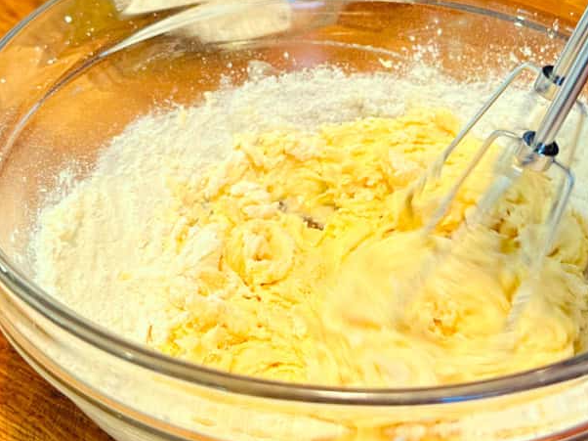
So how long's the yellow batter in centimeters? 14.5
How far is it from the bowl rim at (368, 396) over to the yellow batter at (369, 262) in centimeters? 12.6
Between the bowl rim at (368, 396) and the mixer beater at (536, 136), which is at greater depth? mixer beater
